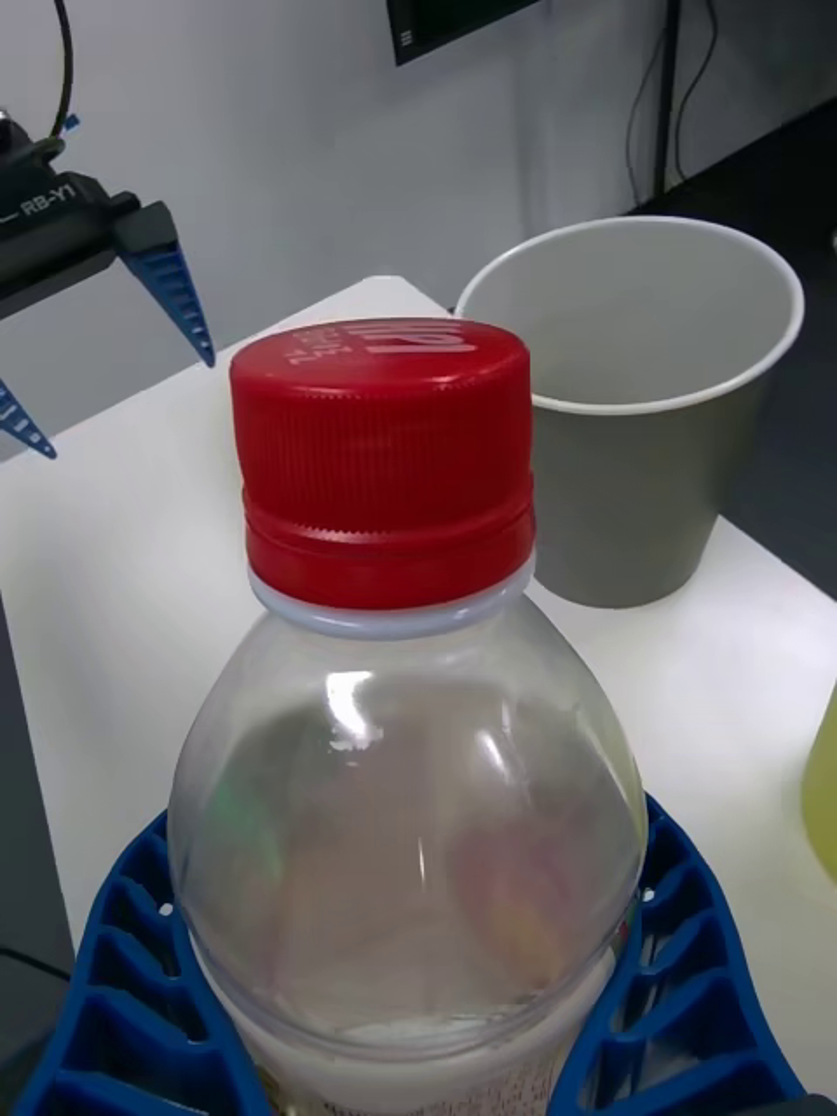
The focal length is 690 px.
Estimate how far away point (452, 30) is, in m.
1.310
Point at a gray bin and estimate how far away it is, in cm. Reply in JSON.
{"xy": [637, 417], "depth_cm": 36.9}
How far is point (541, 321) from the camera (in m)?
0.526
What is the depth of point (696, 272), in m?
0.482
